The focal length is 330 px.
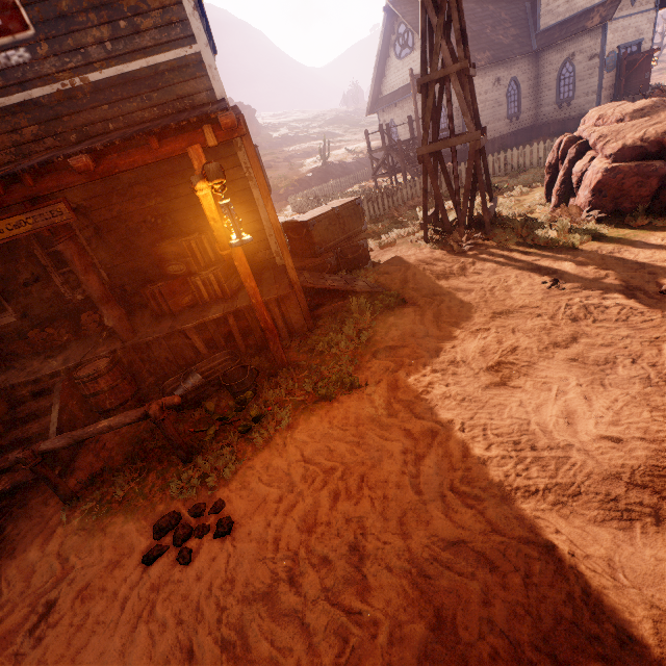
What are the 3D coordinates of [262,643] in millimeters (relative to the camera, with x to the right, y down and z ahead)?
(-506, 2235, 2396)

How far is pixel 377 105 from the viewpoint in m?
27.5

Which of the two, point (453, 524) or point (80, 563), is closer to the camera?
point (453, 524)

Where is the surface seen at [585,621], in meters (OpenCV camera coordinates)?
(1.56, 1.78, 2.06)

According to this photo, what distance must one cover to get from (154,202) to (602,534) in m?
8.01

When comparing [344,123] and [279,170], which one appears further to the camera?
[344,123]

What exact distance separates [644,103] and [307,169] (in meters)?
28.3

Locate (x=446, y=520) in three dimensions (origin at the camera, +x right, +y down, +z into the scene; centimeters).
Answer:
(96, 158, 280)

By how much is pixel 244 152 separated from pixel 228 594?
6.94 m

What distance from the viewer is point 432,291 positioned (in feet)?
21.4

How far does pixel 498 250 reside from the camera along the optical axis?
7.57 meters

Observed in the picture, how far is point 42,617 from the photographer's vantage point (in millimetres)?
3025

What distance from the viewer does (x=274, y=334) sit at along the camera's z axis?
513 cm

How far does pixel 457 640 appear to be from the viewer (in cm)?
214

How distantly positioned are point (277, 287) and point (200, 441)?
2.98 metres

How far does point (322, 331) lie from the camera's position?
6.34 meters

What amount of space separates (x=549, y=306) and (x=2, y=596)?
7.48 m

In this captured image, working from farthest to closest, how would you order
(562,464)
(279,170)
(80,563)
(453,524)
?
(279,170) → (80,563) → (562,464) → (453,524)

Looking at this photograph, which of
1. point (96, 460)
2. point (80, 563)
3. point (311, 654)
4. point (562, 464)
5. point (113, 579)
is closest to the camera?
point (311, 654)

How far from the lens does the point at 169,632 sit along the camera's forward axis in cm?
264

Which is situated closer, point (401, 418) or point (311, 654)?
point (311, 654)

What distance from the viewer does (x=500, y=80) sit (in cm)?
2069

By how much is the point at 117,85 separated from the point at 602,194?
9654 mm
